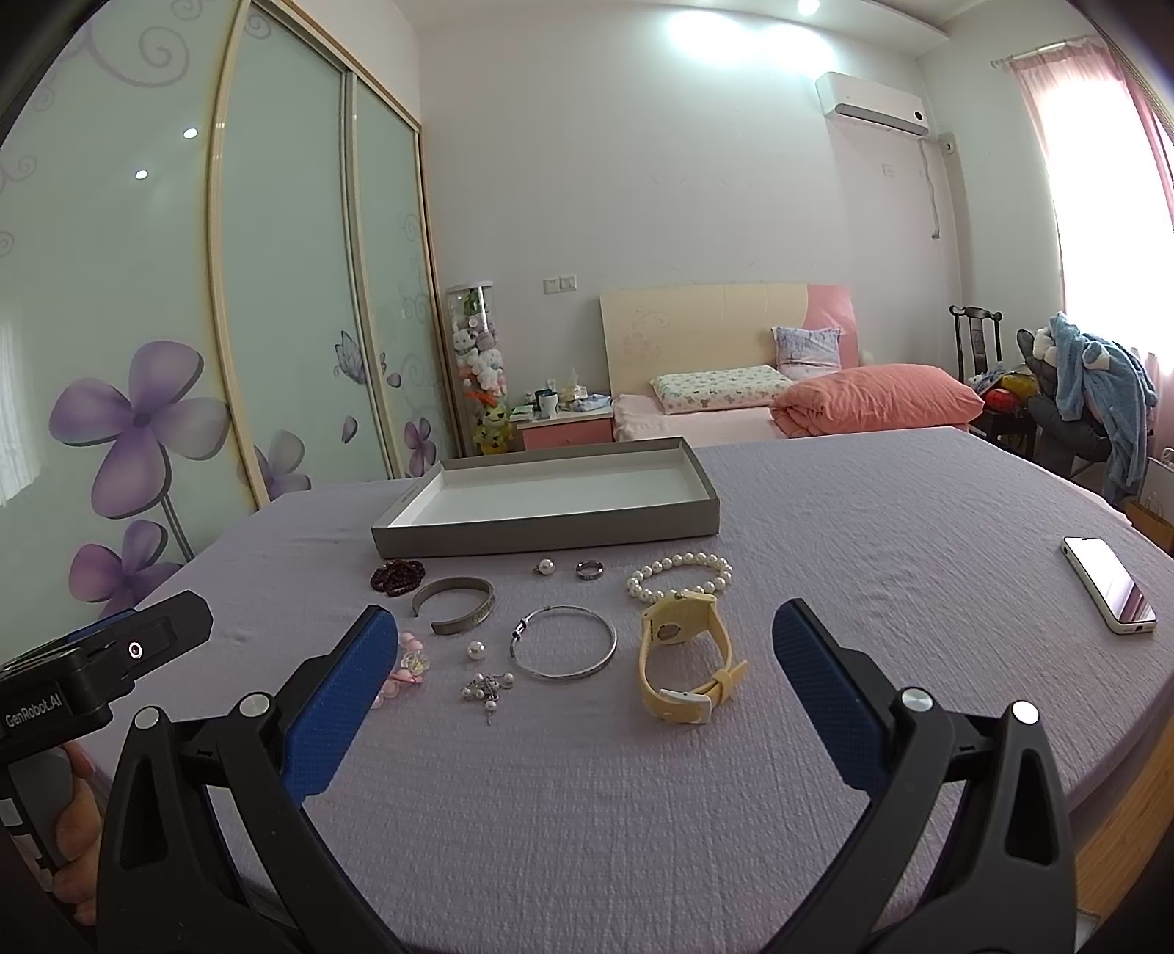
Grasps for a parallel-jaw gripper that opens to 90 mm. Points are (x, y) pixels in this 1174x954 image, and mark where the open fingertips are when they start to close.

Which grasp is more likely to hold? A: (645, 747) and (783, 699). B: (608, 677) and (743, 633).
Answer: B

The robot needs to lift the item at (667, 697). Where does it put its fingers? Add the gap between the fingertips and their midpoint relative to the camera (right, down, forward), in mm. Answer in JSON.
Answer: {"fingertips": [[616, 687], [746, 652]], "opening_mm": 77, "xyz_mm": [54, 107, 230]}

